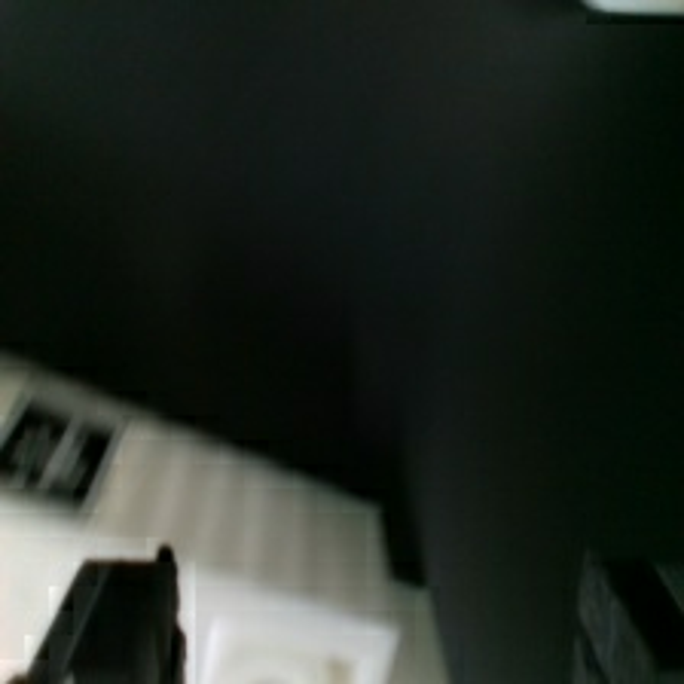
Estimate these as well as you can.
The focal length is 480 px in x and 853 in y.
Query: Guess how far point (316, 218) is from the lens. Report lengths in centimetres. A rough figure will do. Number only.
Result: 14
Query: Estimate depth: point (74, 102). Report lengths in centimetres. A rough figure will do. Number only.
Result: 13
Query: Depth reading at point (474, 53)? Report lengths in centimetres. A rough figure will do. Number only.
Result: 13
Query: From where this photo was taken, how far away is point (242, 285)? Report lengths in centimetres. A rough figure will do. Number only.
Result: 14
